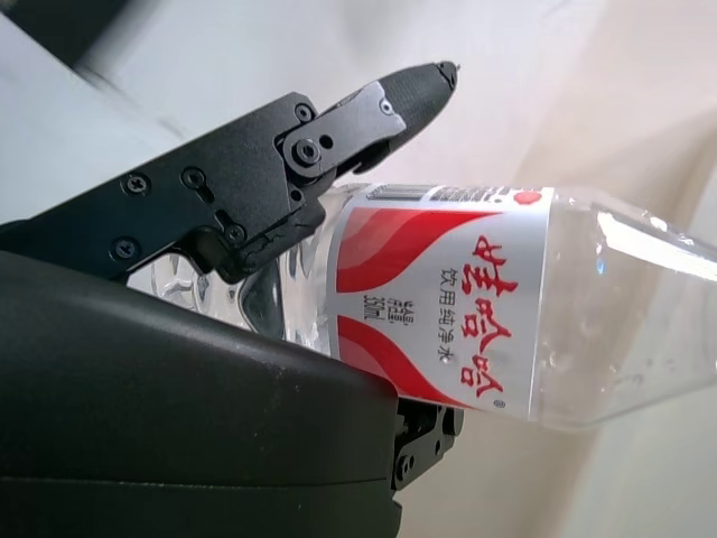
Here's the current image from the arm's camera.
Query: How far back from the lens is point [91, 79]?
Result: Maybe 13.8 cm.
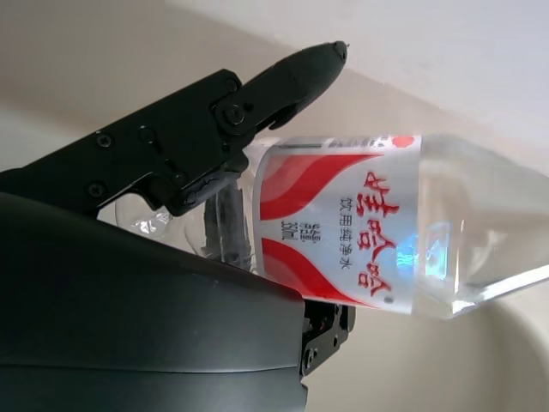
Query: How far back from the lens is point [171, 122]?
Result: Maybe 7.8 cm.
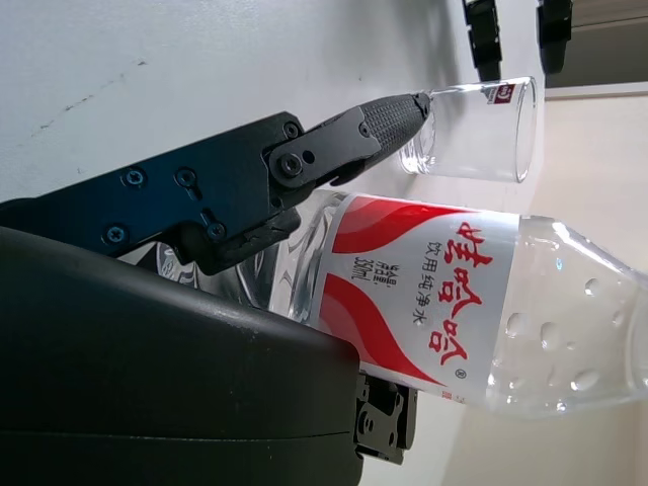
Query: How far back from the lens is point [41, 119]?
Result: Maybe 10.8 cm.
